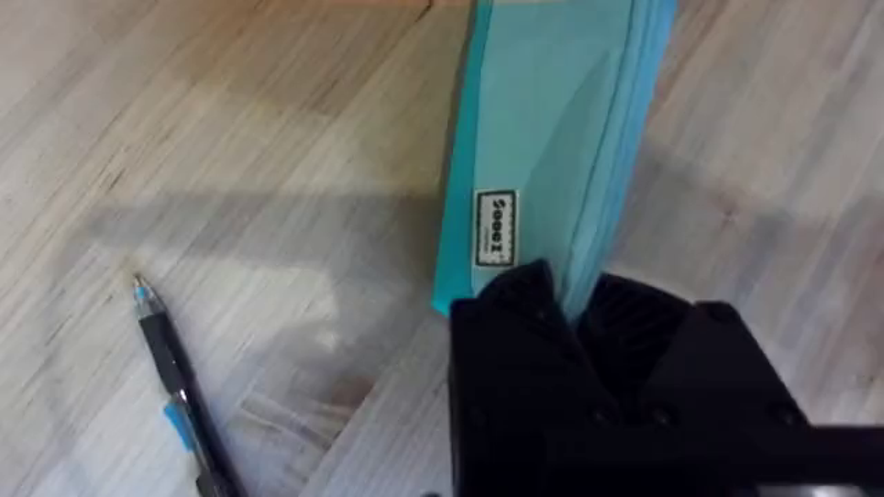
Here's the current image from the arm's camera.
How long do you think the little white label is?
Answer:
30mm
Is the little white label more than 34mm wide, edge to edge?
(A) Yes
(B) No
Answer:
B
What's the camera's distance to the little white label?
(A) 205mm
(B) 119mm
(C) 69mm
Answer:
A
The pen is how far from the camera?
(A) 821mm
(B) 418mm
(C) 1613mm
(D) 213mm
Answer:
D
